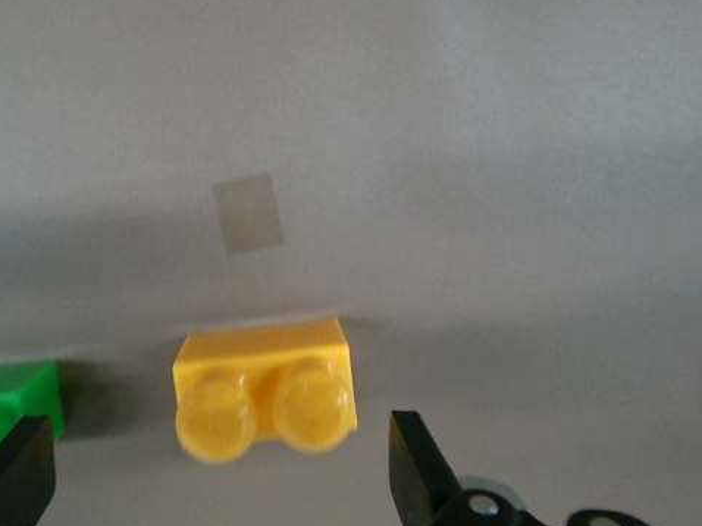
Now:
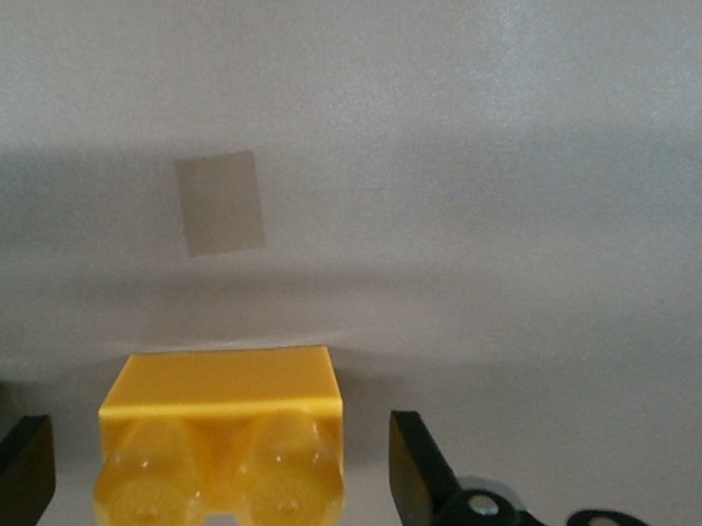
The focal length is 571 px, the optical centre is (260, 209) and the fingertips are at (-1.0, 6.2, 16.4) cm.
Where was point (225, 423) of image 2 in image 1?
[263, 369]
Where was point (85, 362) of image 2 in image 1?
[154, 342]
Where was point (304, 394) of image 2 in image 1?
[320, 344]
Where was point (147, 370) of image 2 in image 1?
[202, 341]
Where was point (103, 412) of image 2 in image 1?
[175, 368]
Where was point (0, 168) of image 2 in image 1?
[81, 201]
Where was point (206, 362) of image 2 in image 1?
[245, 334]
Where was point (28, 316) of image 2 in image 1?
[109, 310]
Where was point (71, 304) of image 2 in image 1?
[139, 301]
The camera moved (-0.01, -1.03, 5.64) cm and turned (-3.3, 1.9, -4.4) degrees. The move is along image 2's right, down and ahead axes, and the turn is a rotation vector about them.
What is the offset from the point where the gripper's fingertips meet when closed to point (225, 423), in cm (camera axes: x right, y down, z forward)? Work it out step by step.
Match in image 1: (263, 369)
Lens distortion: small
Corrected for the turn = (263, 369) rotated by (3.3, -1.9, 4.4) degrees = (233, 333)
Shift in y = 333 - 423 = -90 px
Pixels from centre = 333 - 209 = 124 px
Depth = (focal length * move down - pixels from centre * move ahead) / shift = (571 * (-1.03) - 124 * 5.64) / (-90) = (-588.13 - 699.36) / (-90) = -1287.49 / (-90) = 14.3 cm
Right of the camera = (x - centre x) * depth / focal length = (225 - 260) * 14.3 / 571 = -0.9 cm
Down from the camera = (y - centre y) * depth / focal length = (423 - 209) * 14.3 / 571 = 5.4 cm
From the fingertips = (right, down, depth) - fingertips = (-0.9, 5.4, 14.3) - (-1.0, 6.2, 16.4) = (0.1, -0.8, -2.1) cm
Between the fingers? maybe
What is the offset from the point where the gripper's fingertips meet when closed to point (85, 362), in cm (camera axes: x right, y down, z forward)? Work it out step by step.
Match in image 1: (154, 342)
Lens distortion: small
Corrected for the turn = (154, 342) rotated by (3.3, -1.9, 4.4) degrees = (127, 299)
Shift in y = 299 - 362 = -63 px
Pixels from centre = 299 - 209 = 90 px
Depth = (focal length * move down - pixels from centre * move ahead) / shift = (571 * (-1.03) - 90 * 5.64) / (-63) = (-588.13 - 507.6) / (-63) = -1095.73 / (-63) = 17.4 cm
Right of the camera = (x - centre x) * depth / focal length = (85 - 260) * 17.4 / 571 = -5.3 cm
Down from the camera = (y - centre y) * depth / focal length = (362 - 209) * 17.4 / 571 = 4.7 cm
From the fingertips = (right, down, depth) - fingertips = (-5.3, 4.7, 17.4) - (-1.0, 6.2, 16.4) = (-4.3, -1.5, 1.0) cm
Between the fingers? maybe
